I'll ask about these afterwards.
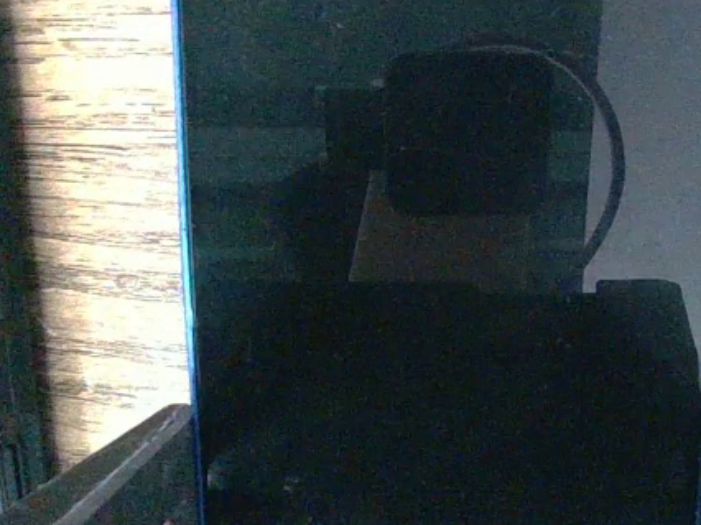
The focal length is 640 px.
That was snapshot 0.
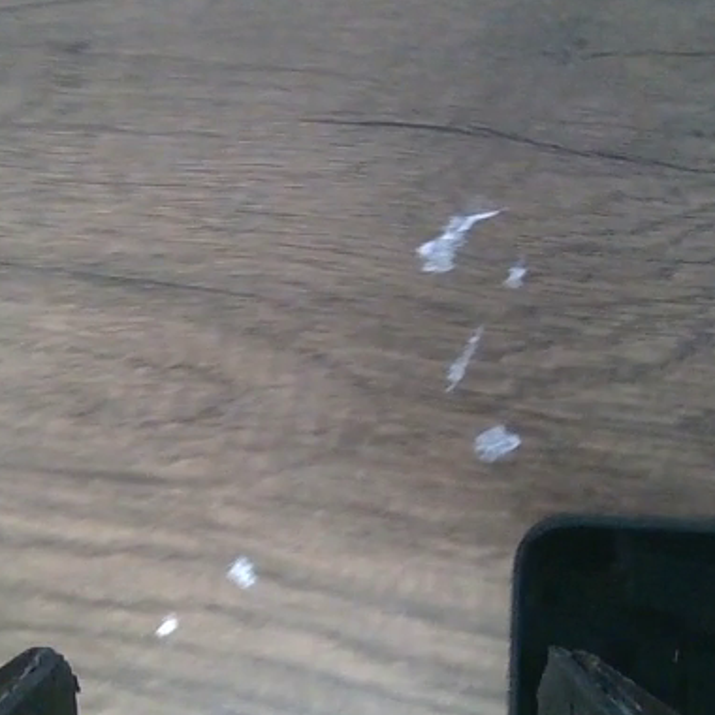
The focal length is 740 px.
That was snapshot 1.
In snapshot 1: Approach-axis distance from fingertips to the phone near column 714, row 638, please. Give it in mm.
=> roughly 37 millimeters
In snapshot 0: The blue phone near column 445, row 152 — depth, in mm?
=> roughly 83 millimeters
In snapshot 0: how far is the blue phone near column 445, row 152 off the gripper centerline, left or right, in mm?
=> left 1 millimeter
